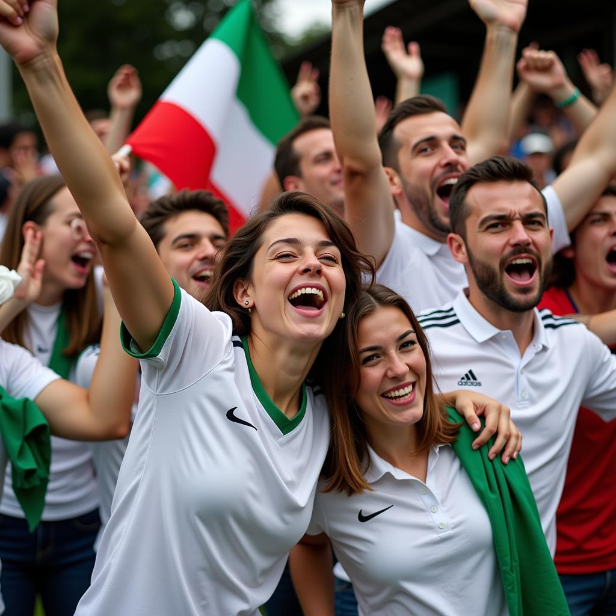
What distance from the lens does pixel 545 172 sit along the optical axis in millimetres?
8273

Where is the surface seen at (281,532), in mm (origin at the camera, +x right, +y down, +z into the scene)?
(-84, 704, 2539)

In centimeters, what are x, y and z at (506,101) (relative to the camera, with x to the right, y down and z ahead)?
(111, -115, 451)

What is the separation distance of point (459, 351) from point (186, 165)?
2.59 metres

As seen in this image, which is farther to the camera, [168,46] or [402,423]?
[168,46]

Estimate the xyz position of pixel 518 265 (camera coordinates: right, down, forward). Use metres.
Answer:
(0.89, -0.18, 3.40)

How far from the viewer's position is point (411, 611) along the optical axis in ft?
8.74

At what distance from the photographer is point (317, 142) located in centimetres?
496

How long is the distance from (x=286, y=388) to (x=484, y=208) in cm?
127

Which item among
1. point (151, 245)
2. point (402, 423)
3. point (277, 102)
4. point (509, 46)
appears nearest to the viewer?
point (151, 245)

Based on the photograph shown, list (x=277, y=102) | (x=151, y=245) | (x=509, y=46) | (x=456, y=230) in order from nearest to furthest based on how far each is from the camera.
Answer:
1. (x=151, y=245)
2. (x=456, y=230)
3. (x=509, y=46)
4. (x=277, y=102)

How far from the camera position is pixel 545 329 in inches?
133

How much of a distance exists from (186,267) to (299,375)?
1340mm

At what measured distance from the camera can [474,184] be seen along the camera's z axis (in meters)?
3.49

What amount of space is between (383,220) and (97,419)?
1465 millimetres

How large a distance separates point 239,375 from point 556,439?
1339 millimetres

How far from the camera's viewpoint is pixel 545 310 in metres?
3.61

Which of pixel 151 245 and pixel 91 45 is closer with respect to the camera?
pixel 151 245

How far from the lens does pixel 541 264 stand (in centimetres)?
332

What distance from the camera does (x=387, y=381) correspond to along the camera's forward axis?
282cm

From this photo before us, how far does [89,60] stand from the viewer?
3073 centimetres

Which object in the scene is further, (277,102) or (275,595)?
(277,102)

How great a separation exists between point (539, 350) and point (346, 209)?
1016mm
